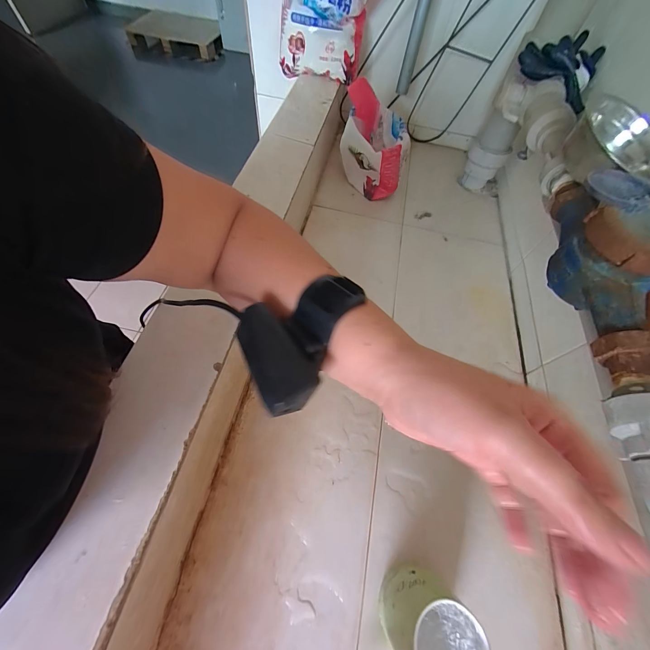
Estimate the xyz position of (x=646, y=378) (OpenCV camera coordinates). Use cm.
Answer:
(27.8, 4.6, 24.6)

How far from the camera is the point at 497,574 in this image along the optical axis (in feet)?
1.237

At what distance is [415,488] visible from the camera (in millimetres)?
410

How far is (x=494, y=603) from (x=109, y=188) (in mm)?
594

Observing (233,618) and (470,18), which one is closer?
(233,618)

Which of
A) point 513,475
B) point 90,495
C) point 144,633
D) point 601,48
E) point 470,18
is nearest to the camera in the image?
point 513,475

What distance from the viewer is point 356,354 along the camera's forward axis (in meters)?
0.169

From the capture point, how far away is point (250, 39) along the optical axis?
2.353 feet

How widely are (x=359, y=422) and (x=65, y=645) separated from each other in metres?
0.357

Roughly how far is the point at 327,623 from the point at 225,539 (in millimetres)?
156

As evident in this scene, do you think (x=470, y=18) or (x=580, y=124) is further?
(x=470, y=18)

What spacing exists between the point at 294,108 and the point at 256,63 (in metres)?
0.244

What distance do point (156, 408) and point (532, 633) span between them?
0.525 m

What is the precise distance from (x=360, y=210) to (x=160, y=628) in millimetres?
792

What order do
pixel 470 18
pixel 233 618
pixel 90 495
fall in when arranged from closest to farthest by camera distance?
pixel 90 495, pixel 233 618, pixel 470 18

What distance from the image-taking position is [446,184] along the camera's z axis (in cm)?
87.8

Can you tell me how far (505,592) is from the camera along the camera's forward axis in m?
0.369

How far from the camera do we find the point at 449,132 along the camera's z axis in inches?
34.85

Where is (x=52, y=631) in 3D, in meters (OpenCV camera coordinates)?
(-0.214, 0.241, 0.223)

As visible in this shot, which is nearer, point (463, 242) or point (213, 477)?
point (213, 477)

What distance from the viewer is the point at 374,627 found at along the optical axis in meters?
0.337

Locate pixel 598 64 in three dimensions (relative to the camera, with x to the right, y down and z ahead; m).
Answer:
(0.503, -0.481, 0.523)

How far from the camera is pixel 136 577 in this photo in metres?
0.251
